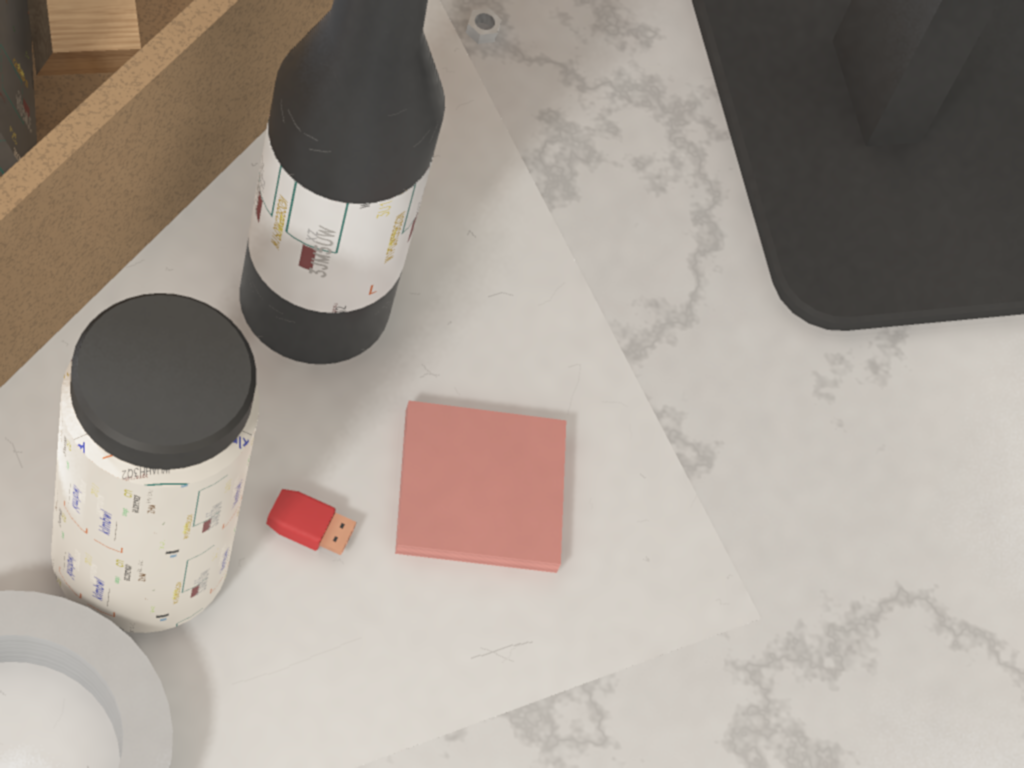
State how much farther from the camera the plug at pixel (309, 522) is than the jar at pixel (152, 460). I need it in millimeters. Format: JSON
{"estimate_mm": 140}
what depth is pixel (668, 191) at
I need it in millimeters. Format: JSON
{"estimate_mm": 1094}
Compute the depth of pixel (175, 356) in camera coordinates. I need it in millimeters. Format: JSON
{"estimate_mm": 852}
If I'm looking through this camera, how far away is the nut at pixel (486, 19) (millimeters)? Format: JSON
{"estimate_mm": 1117}
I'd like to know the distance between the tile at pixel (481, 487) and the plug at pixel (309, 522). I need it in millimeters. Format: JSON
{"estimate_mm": 68}
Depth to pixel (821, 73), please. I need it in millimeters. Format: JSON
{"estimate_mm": 1126}
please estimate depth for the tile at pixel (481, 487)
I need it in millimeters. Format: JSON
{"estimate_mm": 1002}
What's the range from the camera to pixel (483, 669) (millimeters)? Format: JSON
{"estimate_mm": 974}
